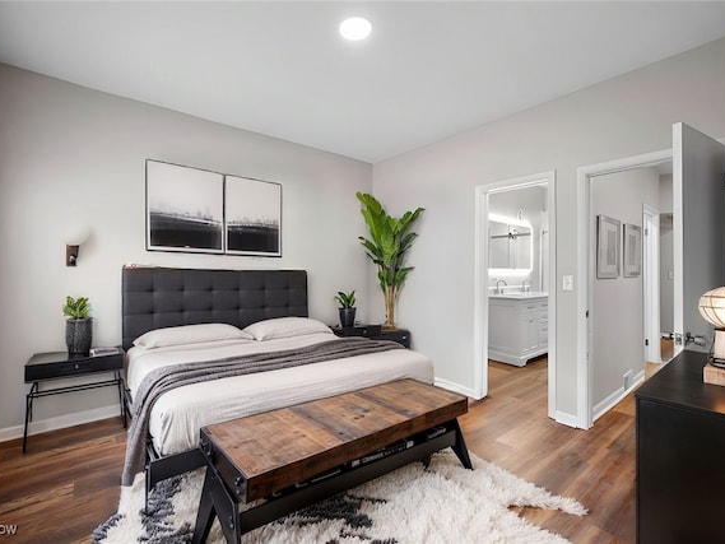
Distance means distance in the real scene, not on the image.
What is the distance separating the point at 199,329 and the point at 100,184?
1.44 metres

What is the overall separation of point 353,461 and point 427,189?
3091 mm

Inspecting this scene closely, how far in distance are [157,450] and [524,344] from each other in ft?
14.1

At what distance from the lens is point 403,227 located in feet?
13.6

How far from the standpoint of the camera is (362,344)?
287 centimetres

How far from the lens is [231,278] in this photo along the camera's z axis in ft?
11.3

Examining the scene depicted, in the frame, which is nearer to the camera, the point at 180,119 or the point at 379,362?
the point at 379,362

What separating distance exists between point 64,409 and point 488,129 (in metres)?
4.40

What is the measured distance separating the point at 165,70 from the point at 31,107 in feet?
3.48

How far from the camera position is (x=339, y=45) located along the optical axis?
2.28m

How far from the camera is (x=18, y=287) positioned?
8.30 feet

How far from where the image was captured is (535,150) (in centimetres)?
313

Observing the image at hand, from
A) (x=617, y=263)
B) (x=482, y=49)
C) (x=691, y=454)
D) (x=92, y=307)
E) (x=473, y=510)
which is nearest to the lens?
(x=691, y=454)

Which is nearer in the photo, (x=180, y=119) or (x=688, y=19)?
(x=688, y=19)

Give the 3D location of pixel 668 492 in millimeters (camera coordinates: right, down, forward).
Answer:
(1061, 767, 1250)

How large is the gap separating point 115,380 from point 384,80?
3.20 m

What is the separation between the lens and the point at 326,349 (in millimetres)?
2695

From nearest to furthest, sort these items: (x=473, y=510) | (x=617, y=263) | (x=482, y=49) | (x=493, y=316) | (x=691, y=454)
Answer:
(x=691, y=454), (x=473, y=510), (x=482, y=49), (x=617, y=263), (x=493, y=316)

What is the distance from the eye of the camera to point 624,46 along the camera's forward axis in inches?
90.8

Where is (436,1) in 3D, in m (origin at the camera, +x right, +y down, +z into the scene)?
(0.40, -1.46, 1.92)

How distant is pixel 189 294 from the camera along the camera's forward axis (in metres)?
3.19

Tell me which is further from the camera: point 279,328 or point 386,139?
point 386,139

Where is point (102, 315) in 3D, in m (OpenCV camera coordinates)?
(-2.15, 0.36, 2.85)
